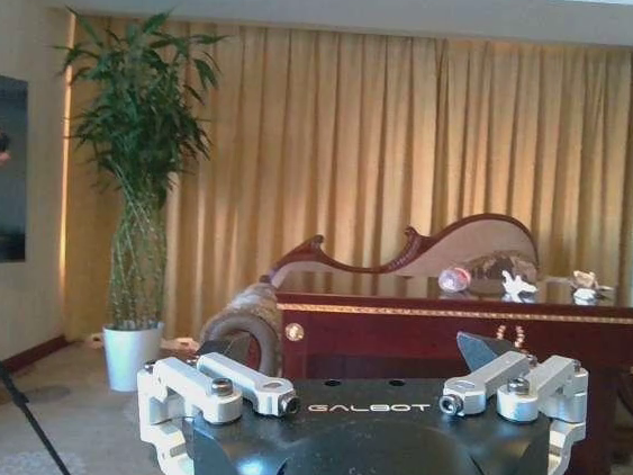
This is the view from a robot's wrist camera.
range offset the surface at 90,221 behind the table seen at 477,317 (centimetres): 212
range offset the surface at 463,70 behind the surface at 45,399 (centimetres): 88
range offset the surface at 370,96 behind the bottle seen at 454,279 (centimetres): 204
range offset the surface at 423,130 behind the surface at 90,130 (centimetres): 74
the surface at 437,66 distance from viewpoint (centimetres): 322
